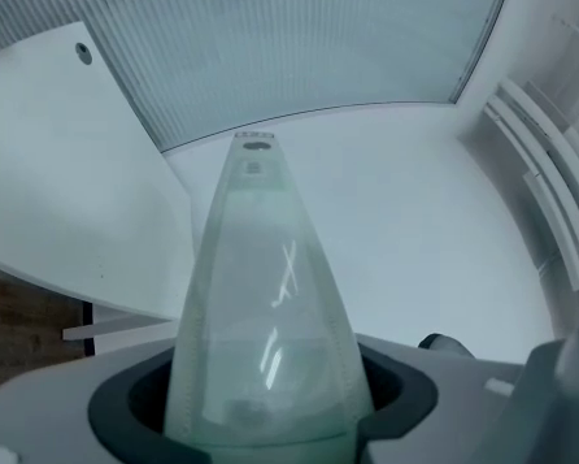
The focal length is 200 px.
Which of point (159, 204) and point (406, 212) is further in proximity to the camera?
point (406, 212)

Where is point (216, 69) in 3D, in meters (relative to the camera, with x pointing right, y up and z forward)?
(-0.218, 0.517, 0.493)

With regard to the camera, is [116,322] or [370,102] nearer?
[116,322]

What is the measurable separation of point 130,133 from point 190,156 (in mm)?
293

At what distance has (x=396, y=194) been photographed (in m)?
0.916

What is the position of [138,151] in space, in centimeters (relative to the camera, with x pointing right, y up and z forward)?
(-45.4, 25.4, 47.5)

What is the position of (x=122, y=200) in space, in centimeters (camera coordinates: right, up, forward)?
(-39.1, 7.9, 36.8)

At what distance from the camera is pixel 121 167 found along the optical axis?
0.382m

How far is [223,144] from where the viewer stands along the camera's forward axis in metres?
0.748

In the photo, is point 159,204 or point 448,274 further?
point 448,274

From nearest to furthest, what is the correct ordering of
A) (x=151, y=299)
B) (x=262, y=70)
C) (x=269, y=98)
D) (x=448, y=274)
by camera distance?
(x=151, y=299)
(x=262, y=70)
(x=269, y=98)
(x=448, y=274)

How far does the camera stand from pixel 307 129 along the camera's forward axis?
0.823m

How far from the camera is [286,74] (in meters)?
0.588

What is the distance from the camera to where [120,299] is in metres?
0.282

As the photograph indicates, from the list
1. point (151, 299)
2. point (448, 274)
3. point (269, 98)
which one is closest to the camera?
point (151, 299)

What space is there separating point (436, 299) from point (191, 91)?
1213mm

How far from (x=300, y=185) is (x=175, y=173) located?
566mm

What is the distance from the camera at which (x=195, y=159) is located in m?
0.749

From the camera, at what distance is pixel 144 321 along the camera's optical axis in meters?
0.616

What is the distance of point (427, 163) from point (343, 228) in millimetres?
730

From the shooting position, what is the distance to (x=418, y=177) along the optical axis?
3.180 ft

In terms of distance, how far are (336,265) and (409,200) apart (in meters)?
0.520

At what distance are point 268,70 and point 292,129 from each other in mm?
277
